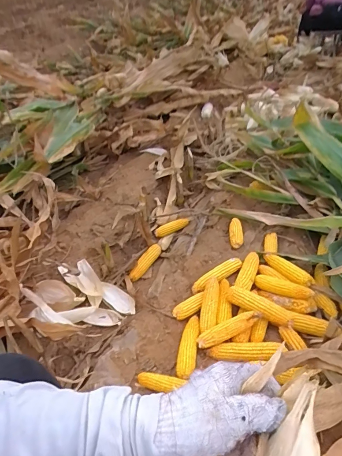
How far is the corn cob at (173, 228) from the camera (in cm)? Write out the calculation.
Opposite edges: (154, 234), (189, 220)
Real span ≈ 15.9 cm
Span in the image = √((189 - 154)² + (234 - 220)²) = 38 px
Focal length ≈ 330 px
Distance = focal length · real span / span in the image = 330 · 15.9 / 38 = 138.1 cm
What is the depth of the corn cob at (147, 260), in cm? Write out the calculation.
Opposite edges: (159, 245), (130, 280)
Real span ≈ 17.1 cm
Span in the image = √((159 - 130)² + (280 - 245)²) = 45 px
Distance = focal length · real span / span in the image = 330 · 17.1 / 45 = 125.4 cm
